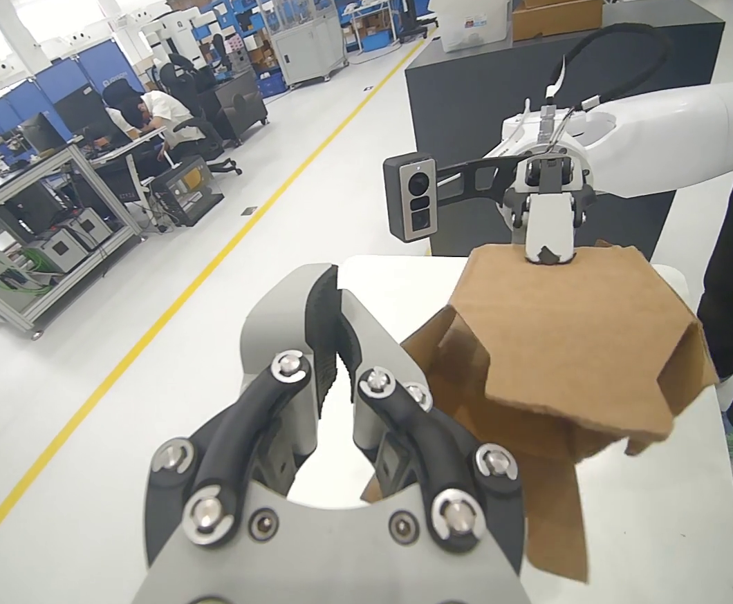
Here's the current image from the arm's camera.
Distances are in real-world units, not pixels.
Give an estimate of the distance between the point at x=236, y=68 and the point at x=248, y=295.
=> 3.92 m
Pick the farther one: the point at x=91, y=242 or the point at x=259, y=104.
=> the point at x=259, y=104
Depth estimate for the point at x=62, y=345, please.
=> 1.96 m
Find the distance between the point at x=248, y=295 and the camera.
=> 1.83 m
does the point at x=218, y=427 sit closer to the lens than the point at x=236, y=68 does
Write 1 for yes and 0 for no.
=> 1
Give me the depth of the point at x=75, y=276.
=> 2.24 m
